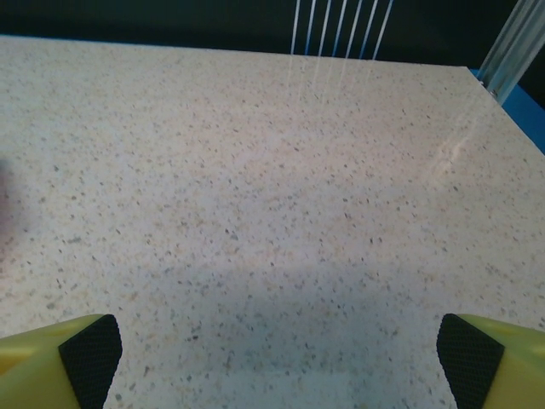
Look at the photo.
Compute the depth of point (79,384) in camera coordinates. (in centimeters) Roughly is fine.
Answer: 8 centimeters.
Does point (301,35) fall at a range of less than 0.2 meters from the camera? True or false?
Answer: False.
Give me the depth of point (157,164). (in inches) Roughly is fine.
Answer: 10 inches.
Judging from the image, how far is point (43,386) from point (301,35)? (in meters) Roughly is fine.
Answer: 0.44 meters.
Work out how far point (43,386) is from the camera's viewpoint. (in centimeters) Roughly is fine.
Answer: 7 centimeters.
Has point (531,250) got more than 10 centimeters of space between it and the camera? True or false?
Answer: True.
